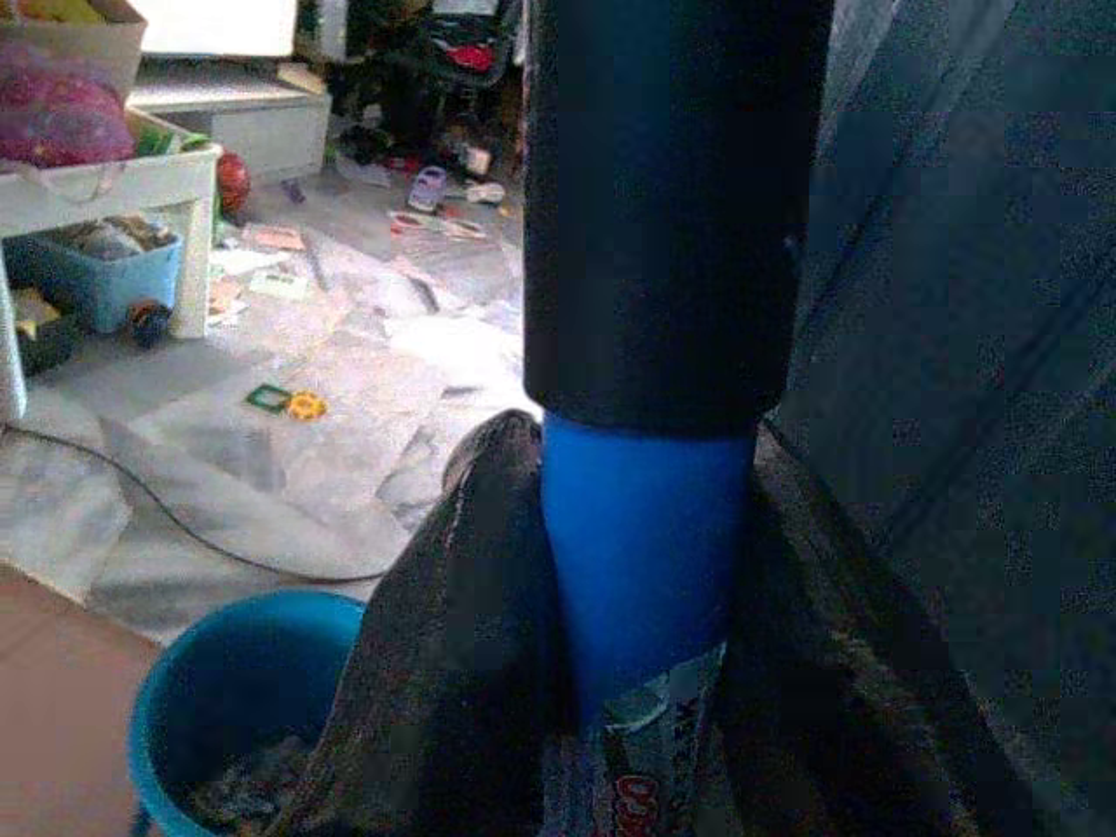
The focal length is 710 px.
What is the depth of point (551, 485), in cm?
6.7
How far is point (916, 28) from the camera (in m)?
0.42
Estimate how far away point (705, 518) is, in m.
0.06
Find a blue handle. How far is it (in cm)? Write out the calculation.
Location: (649, 560)
Endpoints: (555, 567), (728, 589)
Size in the image = sqrt((728 - 555)^2 + (589 - 567)^2) = 174 px
Real size ≈ 1.7 cm
Distance = focal length * real size / size in the image = 710 * 1.7 / 174 = 6.9 cm
